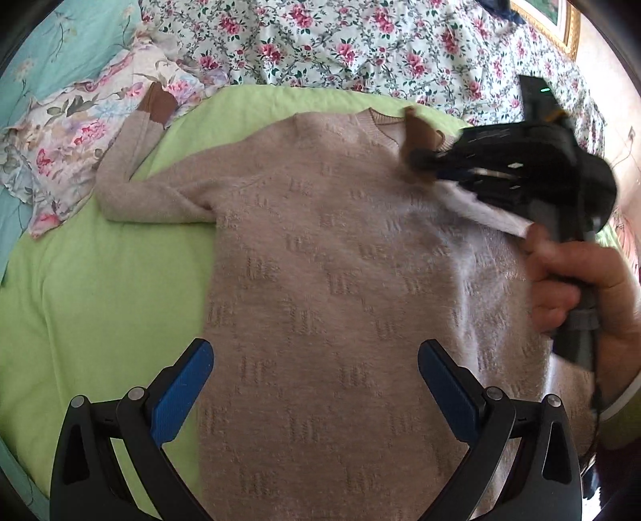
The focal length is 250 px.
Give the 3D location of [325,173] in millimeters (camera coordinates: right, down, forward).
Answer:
(13, -111, 273)

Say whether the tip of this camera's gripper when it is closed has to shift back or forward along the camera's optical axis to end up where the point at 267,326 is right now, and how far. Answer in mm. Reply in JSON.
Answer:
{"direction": "forward", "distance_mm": 52}

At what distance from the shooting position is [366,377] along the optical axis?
165 mm

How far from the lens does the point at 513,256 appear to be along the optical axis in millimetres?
246

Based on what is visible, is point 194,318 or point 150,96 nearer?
point 194,318

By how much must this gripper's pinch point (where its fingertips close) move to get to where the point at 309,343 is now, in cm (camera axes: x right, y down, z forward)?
(-0.4, 2.0, 4.7)

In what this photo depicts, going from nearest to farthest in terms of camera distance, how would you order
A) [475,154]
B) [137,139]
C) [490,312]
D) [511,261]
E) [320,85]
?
1. [475,154]
2. [490,312]
3. [511,261]
4. [137,139]
5. [320,85]

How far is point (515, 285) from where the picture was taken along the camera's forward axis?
0.222 meters

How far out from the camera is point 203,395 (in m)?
0.152

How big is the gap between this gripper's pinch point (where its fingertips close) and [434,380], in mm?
67

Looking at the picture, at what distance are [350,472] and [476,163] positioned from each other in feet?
0.762

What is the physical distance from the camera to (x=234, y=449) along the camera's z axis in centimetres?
13.1

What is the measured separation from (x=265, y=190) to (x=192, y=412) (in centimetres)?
21.6

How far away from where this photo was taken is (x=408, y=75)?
361 millimetres

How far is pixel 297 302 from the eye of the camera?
193mm

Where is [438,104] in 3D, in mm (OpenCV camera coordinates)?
(273, -362, 406)

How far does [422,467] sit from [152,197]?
0.356m

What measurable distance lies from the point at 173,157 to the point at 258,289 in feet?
0.855

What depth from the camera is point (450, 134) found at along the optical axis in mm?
359

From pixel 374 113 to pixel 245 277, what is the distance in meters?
0.311

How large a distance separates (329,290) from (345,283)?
0.052ft

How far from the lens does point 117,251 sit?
8.50 inches

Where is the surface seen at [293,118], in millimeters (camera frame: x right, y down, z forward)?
(-30, -209, 299)

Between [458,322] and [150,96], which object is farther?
[150,96]

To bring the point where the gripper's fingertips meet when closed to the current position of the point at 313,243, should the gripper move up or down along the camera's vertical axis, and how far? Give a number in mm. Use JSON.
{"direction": "up", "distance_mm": 58}

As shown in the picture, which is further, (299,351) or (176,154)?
(176,154)

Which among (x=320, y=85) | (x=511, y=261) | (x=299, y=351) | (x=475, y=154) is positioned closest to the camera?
(x=475, y=154)
